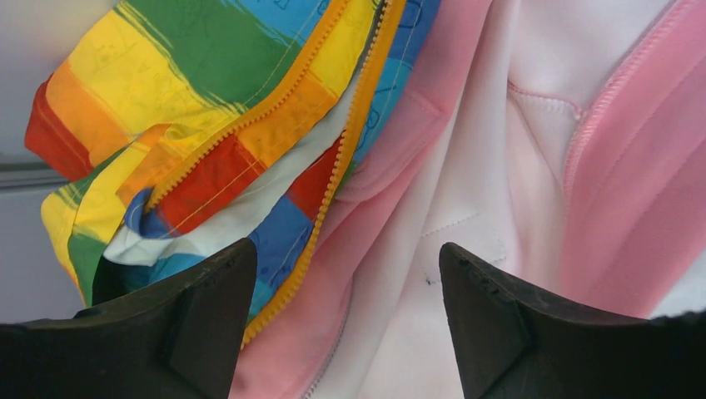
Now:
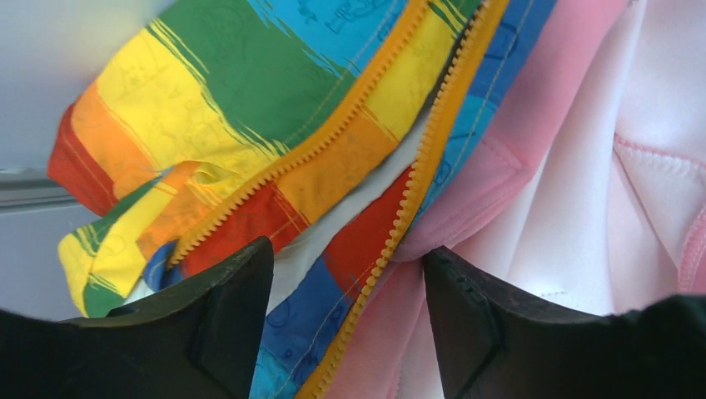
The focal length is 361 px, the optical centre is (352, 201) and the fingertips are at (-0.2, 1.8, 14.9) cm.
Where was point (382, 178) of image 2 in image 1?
[327, 127]
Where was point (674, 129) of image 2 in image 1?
[552, 77]
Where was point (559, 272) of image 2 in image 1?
[474, 197]
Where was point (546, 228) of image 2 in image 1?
[461, 161]
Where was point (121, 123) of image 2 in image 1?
[94, 96]
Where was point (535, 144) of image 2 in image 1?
[448, 94]
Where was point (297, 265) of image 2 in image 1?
[260, 205]
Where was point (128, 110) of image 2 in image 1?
[100, 85]
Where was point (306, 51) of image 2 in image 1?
[259, 25]
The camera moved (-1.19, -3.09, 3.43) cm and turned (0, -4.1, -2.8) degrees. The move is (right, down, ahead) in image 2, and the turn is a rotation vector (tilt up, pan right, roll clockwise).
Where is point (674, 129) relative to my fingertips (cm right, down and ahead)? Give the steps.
Same point in image 1: (552, 77)
Lens distortion: small
With the camera's turn undone = (552, 77) rotated by (0, 4.1, 2.8) degrees = (593, 82)
Parallax in x = 593 − 674 = -81 px
Pixels from centre = 593 − 352 = 241 px
Depth = (focal length × move right − pixels from centre × move ahead) ÷ parallax = (361 × (-1.19) − 241 × 3.43) ÷ (-81) = (-429.59 − 826.63) ÷ (-81) = -1256.22 ÷ (-81) = 15.5 cm
Right of the camera ≈ 14.0 cm
Down from the camera ≈ -3.2 cm
From the fingertips = (right, down, depth) − fingertips = (14.0, -3.2, 15.5) − (-0.2, 1.8, 14.9) = (14.2, -5.0, 0.6) cm
Would the fingertips close on that exact spot? no
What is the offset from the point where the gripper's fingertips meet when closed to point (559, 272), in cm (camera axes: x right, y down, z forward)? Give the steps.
Same point in image 1: (474, 197)
Lens distortion: small
With the camera's turn undone = (474, 197) rotated by (0, 4.1, 2.8) degrees = (504, 204)
Parallax in y = 204 − 272 = -68 px
Pixels from centre = 204 − 201 = 3 px
Depth = (focal length × move down − pixels from centre × move ahead) ÷ parallax = (361 × (-3.09) − 3 × 3.43) ÷ (-68) = (-1115.49 − 10.29) ÷ (-68) = -1125.78 ÷ (-68) = 16.6 cm
Right of the camera = (x − centre x) × depth ÷ focal length = (559 − 352) × 16.6 ÷ 361 = 9.5 cm
Down from the camera = (y − centre y) × depth ÷ focal length = (272 − 201) × 16.6 ÷ 361 = 3.3 cm
From the fingertips = (right, down, depth) − fingertips = (9.5, 3.3, 16.6) − (-0.2, 1.8, 14.9) = (9.7, 1.5, 1.7) cm
Would the fingertips close on that exact spot? no
